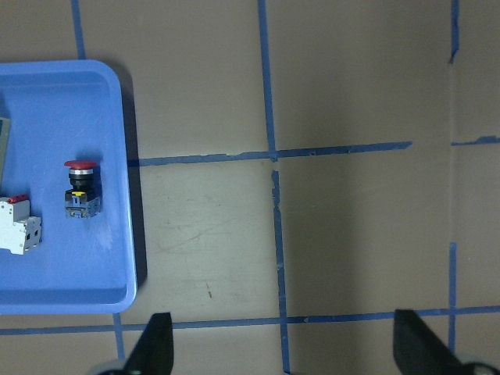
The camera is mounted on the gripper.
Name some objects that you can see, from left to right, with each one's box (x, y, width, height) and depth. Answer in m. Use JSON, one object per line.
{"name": "blue plastic tray", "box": [0, 60, 137, 254], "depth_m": 0.481}
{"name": "white circuit breaker", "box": [0, 196, 41, 59], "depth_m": 0.472}

